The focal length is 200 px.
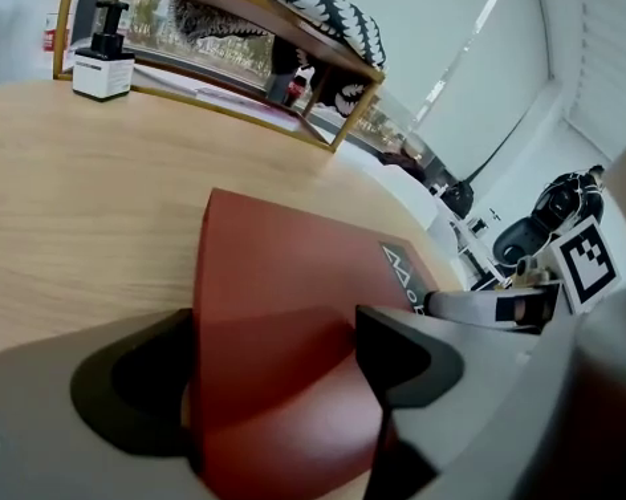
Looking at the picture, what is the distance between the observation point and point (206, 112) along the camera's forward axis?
0.26m

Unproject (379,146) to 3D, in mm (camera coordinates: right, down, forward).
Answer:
(504, -718, 1303)

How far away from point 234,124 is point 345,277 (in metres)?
0.31

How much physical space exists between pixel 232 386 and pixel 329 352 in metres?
0.06

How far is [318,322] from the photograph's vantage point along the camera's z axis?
119 mm

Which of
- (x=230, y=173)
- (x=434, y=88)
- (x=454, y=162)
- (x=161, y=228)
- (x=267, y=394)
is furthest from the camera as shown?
(x=454, y=162)

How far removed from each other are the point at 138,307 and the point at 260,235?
0.265 ft

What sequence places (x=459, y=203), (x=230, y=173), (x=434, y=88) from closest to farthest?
(x=230, y=173), (x=434, y=88), (x=459, y=203)

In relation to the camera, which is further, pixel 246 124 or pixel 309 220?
pixel 246 124

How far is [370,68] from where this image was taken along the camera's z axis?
31.4 centimetres

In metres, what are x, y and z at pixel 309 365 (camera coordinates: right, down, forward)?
(0.000, 0.064, 0.106)

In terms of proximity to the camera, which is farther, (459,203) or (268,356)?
(459,203)

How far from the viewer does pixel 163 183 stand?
13.1 centimetres

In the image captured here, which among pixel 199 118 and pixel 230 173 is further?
pixel 199 118

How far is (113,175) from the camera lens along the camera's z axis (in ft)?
0.34

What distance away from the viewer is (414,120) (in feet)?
3.43

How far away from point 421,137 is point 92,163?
1.53 metres

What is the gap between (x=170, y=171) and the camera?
0.468 feet

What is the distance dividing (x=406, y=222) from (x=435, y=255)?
0.320 ft

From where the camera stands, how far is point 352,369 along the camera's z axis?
117 millimetres

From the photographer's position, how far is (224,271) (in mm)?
100

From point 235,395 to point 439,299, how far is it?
0.16 metres

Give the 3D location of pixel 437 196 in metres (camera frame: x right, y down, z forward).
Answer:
(1.399, -0.538, 2.063)
